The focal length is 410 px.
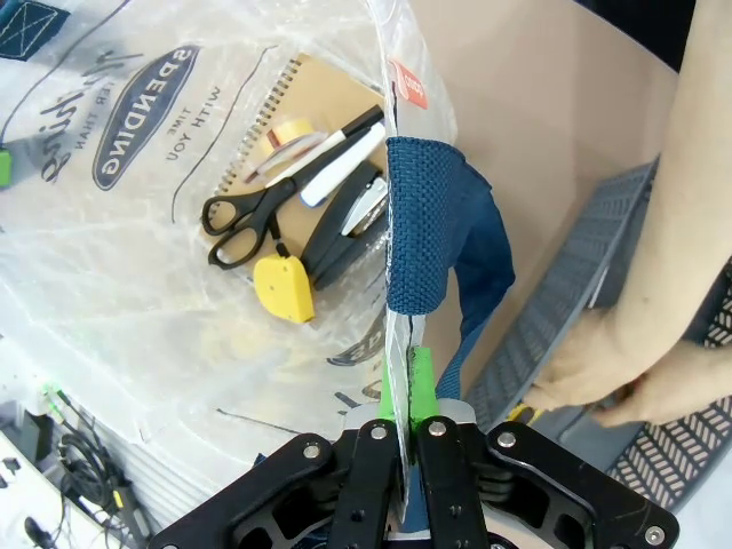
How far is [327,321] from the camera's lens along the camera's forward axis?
1.331 ft

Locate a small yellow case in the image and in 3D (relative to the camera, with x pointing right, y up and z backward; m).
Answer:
(286, 288), at (-0.070, -0.005, -0.353)

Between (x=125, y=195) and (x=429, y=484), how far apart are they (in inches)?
18.51

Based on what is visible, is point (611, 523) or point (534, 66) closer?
point (611, 523)

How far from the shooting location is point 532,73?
0.331 metres

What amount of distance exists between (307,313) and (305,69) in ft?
0.770

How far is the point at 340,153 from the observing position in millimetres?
349

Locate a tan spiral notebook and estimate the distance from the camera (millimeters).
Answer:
(326,93), 365 millimeters

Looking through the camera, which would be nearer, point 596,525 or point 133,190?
point 596,525

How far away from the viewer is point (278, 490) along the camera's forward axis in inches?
3.40

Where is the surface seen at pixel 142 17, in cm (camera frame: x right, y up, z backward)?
(-27.3, 32.3, -37.6)

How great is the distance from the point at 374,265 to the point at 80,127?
0.416 m

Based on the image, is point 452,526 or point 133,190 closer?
point 452,526

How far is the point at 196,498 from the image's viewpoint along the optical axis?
66.3 centimetres

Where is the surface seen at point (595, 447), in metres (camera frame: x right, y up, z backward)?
(0.250, -0.180, -0.383)

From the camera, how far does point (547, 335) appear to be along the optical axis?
10.65 inches

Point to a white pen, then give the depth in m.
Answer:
(344, 166), 0.349 m

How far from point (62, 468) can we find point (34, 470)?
0.080 m

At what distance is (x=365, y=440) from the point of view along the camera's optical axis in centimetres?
10.0

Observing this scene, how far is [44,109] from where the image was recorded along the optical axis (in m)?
0.419
